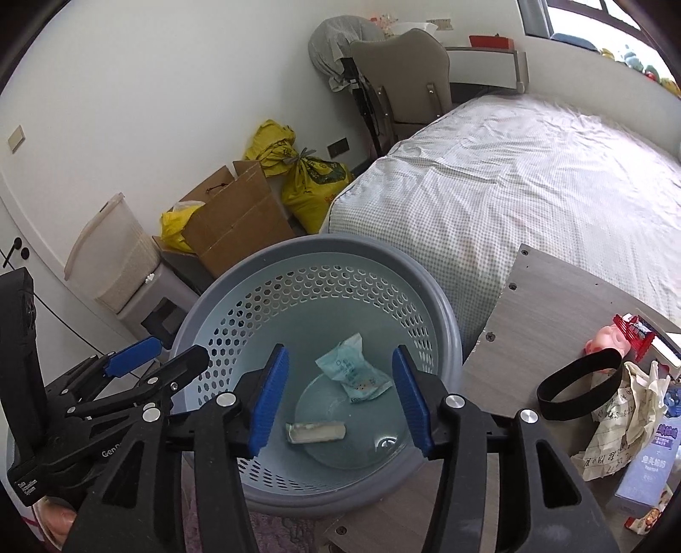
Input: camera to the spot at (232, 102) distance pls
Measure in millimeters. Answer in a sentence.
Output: It's roughly 917 millimeters from the lens.
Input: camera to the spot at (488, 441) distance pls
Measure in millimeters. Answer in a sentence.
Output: It's roughly 62 millimeters from the lens.
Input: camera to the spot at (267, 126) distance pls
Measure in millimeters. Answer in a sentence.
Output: It's roughly 1039 millimeters from the lens.
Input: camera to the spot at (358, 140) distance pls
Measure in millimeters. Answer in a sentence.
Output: It's roughly 1527 millimeters from the lens.
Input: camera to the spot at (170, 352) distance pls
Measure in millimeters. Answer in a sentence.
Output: It's roughly 216 millimeters from the lens.
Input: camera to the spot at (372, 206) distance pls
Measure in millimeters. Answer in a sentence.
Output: It's roughly 484 millimeters from the lens.
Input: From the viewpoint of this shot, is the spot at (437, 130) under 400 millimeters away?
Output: Nope.
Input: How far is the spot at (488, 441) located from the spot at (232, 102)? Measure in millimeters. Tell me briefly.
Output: roughly 1354 millimeters
